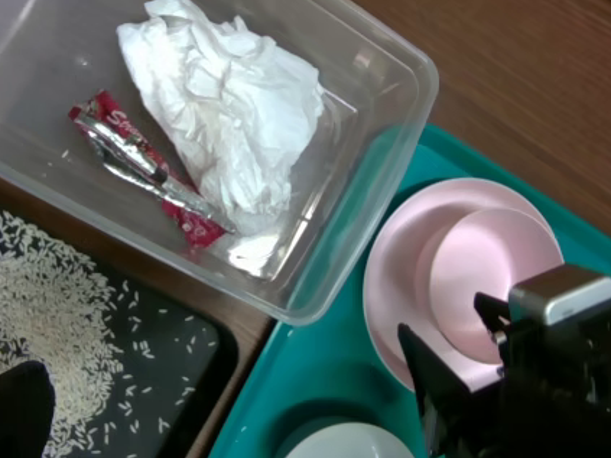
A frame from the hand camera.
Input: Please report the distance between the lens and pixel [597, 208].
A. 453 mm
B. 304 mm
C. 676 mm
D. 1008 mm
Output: A.
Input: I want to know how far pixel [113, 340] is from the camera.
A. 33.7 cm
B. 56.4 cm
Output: A.
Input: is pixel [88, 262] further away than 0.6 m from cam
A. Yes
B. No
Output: B.
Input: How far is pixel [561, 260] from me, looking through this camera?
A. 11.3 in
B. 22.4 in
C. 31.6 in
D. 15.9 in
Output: D.
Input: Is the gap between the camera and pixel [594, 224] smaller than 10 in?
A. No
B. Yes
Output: A.
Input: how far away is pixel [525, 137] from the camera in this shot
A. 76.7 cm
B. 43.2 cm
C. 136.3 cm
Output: B.
